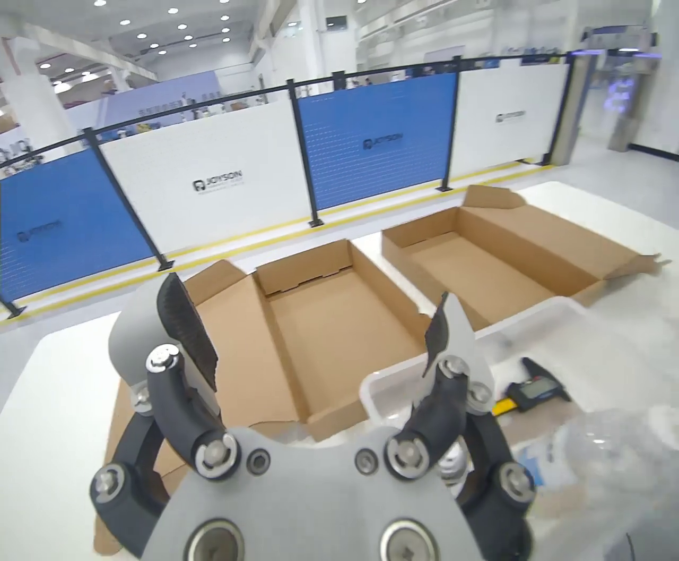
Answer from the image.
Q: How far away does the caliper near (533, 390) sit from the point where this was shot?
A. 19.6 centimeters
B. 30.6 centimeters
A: B
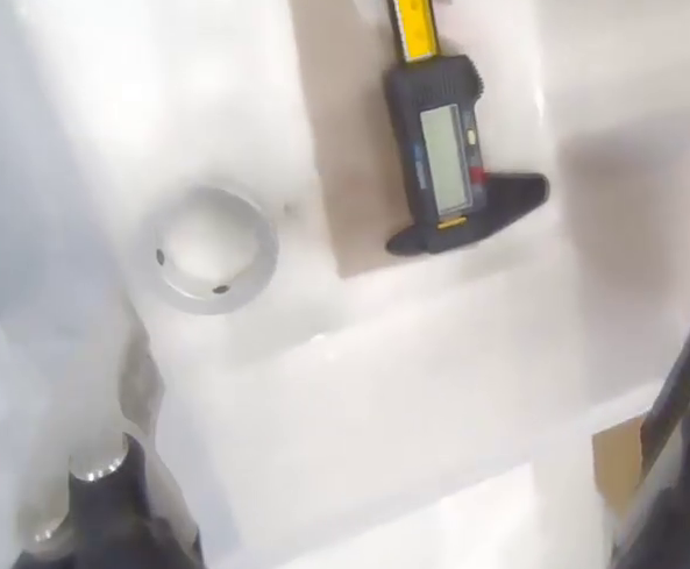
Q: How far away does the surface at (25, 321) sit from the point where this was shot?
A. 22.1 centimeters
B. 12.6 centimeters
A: A
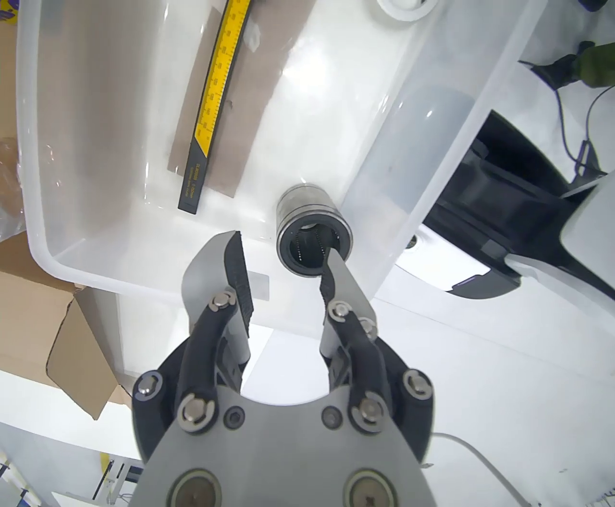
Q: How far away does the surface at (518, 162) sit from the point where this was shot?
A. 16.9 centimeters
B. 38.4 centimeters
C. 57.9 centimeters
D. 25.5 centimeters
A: C
